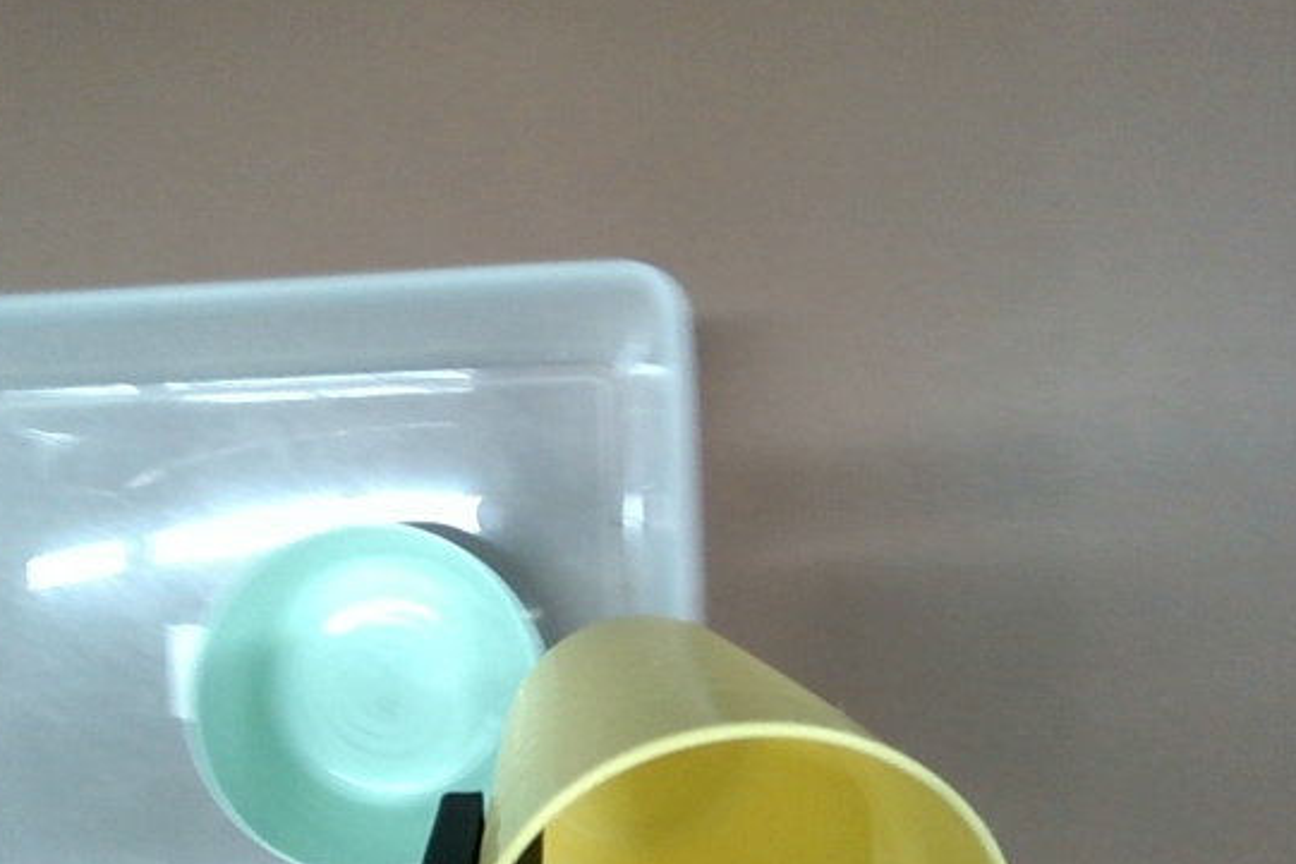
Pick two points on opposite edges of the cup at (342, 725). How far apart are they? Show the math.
Real size: about 12.4 cm
Endpoints: (291, 859), (418, 529)
Size in the image = sqrt((418 - 291)^2 + (859 - 529)^2) = 354 px
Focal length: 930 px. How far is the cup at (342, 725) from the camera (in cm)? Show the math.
Distance from the camera = focal length * real size / size in the image = 930 * 12.4 / 354 = 32.6 cm
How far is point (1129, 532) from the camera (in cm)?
34.7
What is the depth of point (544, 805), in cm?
12.5
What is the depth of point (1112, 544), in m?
0.347
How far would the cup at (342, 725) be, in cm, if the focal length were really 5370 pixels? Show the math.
Distance from the camera = focal length * real size / size in the image = 5370 * 12.4 / 354 = 188.1 cm
